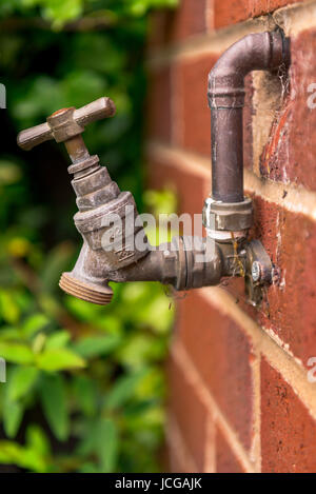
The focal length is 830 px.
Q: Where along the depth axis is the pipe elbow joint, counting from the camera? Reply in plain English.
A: That's 35.6 centimeters.
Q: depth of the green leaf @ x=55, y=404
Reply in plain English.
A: 52.6 centimeters or so.
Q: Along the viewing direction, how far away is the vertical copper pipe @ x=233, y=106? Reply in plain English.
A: Somewhere near 36.3 centimeters.
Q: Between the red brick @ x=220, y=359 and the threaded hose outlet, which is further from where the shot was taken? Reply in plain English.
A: Looks like the red brick.
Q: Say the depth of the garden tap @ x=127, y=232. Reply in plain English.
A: Roughly 37.3 centimeters from the viewpoint.
